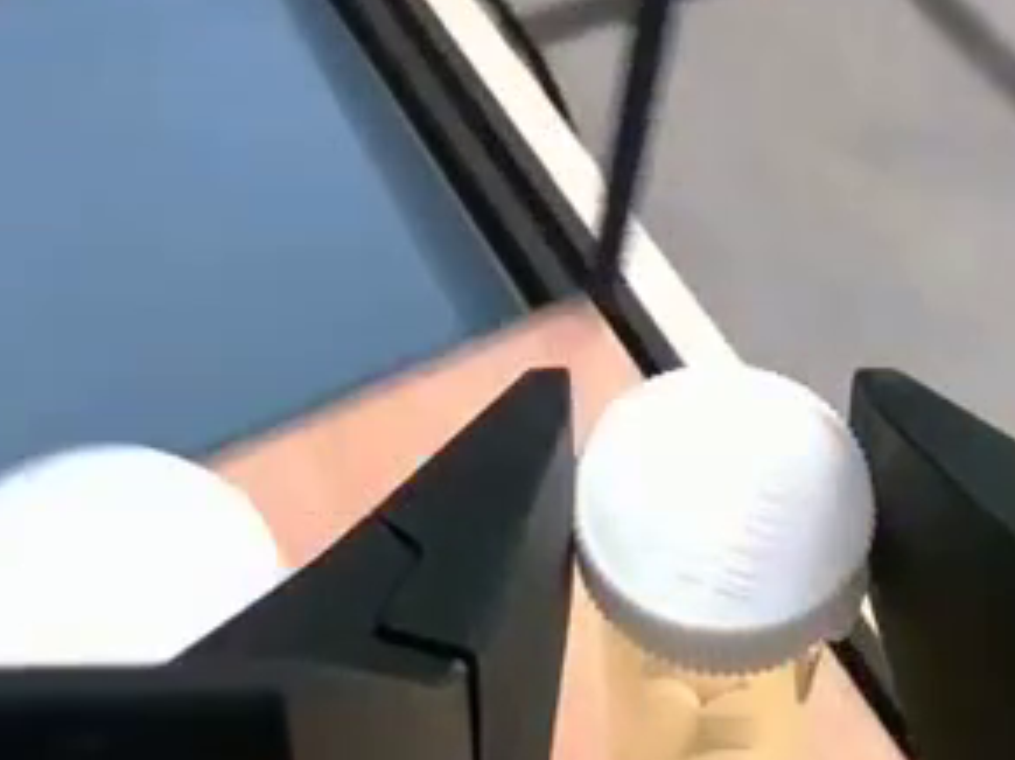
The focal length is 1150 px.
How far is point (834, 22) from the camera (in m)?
1.707
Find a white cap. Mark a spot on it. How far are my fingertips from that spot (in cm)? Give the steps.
Where the fingertips would meet: at (745, 433), depth: about 10.9 cm
White cap: at (722, 471), depth: about 9.7 cm
Forward = object depth - fingertip depth = 9.7 - 10.9 = -1.2 cm
Right of the fingertips: about -0.3 cm
Down from the fingertips: about 0.1 cm
Distance = sqrt(forward^2 + right^2 + down^2) = sqrt((-1.2)^2 + (-0.3)^2 + 0.1^2) = 1.2 cm
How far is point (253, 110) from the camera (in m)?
0.337
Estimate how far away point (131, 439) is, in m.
0.270
